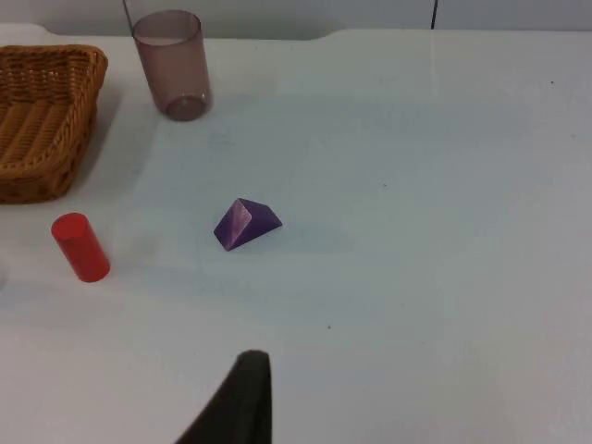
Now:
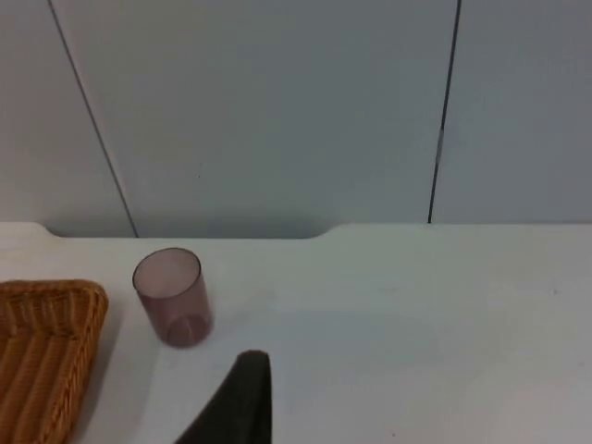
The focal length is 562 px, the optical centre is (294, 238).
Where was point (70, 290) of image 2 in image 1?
[70, 54]
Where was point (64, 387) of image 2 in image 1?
[64, 121]
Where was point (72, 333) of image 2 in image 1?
[72, 102]
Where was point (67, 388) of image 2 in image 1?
[67, 122]
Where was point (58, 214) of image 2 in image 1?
[56, 16]
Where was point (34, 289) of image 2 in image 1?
[34, 52]
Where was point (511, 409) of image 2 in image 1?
[501, 169]
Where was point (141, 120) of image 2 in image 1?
out of view
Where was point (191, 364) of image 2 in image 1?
[189, 134]
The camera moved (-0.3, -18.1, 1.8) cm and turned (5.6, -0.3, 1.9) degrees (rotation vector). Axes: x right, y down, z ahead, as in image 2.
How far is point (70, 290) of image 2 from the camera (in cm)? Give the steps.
Same point in image 1: (70, 54)
Lens distortion: small
Corrected for the turn = (70, 54) rotated by (-5.6, 0.3, -1.9) degrees = (74, 121)
Shift in y = 121 - 290 = -169 px
Pixels from centre = 121 - 238 = -117 px
Depth = (focal length × move down - pixels from centre × move ahead) / shift = (562 × (-18.1) - (-117) × 1.8) / (-169) = (-10172.2 - (-210.6)) / (-169) = -9961.6 / (-169) = 58.9 cm
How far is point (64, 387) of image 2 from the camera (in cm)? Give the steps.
Same point in image 1: (64, 121)
Lens distortion: small
Corrected for the turn = (64, 121) rotated by (-5.6, 0.3, -1.9) degrees = (68, 185)
Shift in y = 185 - 387 = -202 px
Pixels from centre = 185 - 238 = -53 px
Depth = (focal length × move down - pixels from centre × move ahead) / shift = (562 × (-18.1) - (-53) × 1.8) / (-202) = (-10172.2 - (-95.4)) / (-202) = -10076.8 / (-202) = 49.9 cm
